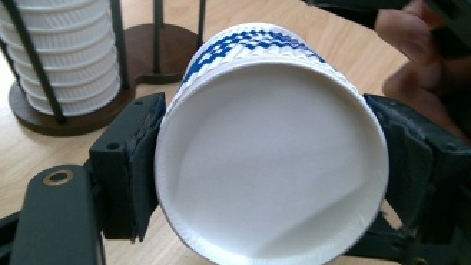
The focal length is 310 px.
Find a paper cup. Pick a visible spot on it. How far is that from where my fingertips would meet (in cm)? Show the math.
Where the fingertips would meet: pixel (258, 131), depth ≈ 11.4 cm
Paper cup: pixel (271, 159), depth ≈ 8.3 cm
Forward = object depth - fingertip depth = 8.3 - 11.4 = -3.1 cm
Right of the fingertips ≈ 0.1 cm
Down from the fingertips ≈ 0.6 cm
Straight-line distance = sqrt(forward^2 + right^2 + down^2) = sqrt((-3.1)^2 + 0.1^2 + 0.6^2) = 3.2 cm
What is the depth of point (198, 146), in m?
0.08
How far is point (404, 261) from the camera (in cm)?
12.0
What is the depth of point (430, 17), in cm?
13.6
